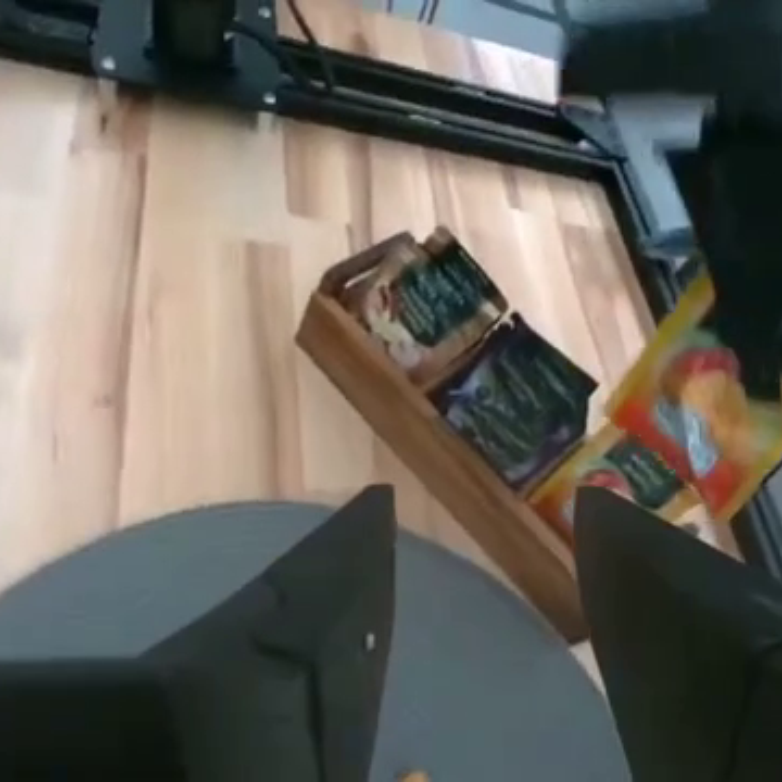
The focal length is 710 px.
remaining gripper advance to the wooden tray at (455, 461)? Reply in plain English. The remaining forward travel before the fingers are even with the wooden tray at (455, 461) is 24.9cm.
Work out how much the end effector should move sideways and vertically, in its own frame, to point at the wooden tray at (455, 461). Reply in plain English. The in-plane displacement from the gripper axis to the wooden tray at (455, 461) amounts to 0.4cm to the right and 11.2cm down.
